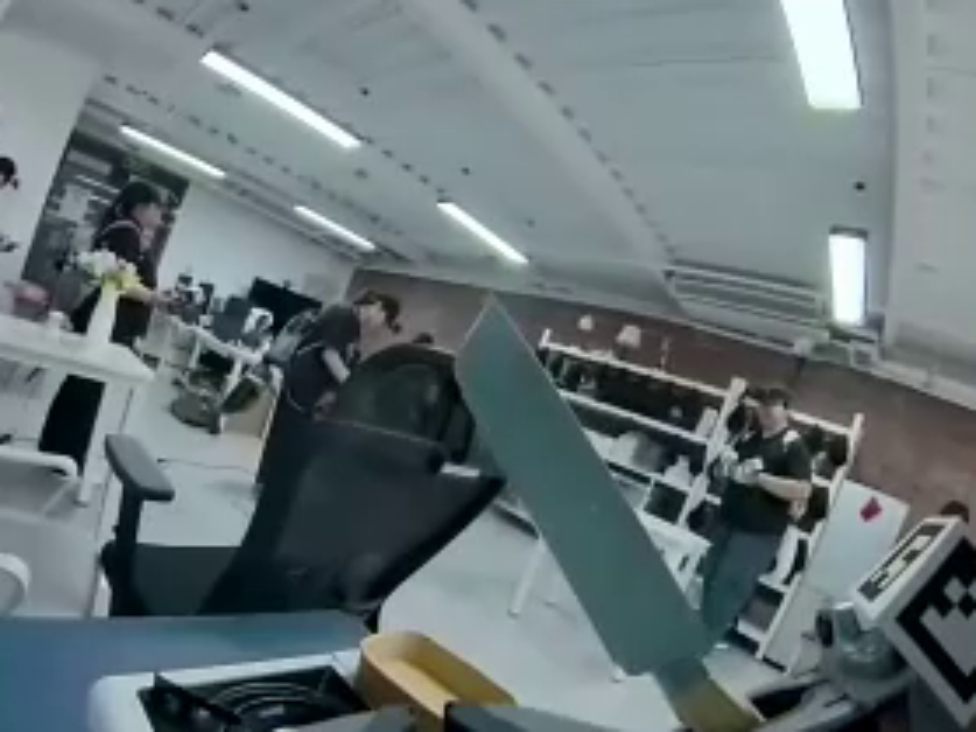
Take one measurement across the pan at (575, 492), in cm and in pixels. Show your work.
Actual size: about 3.9 cm
Edge pixels: (557, 559), (634, 510)
Size in pixels = sqrt((634 - 557)^2 + (559 - 510)^2) = 91 px
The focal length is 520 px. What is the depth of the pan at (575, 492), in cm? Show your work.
Depth = focal length * actual size / size in pixels = 520 * 3.9 / 91 = 22.3 cm
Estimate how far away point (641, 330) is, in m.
4.759
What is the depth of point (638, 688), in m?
2.474
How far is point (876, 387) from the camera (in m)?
3.518
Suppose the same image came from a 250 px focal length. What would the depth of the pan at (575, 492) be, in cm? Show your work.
Depth = focal length * actual size / size in pixels = 250 * 3.9 / 91 = 10.7 cm
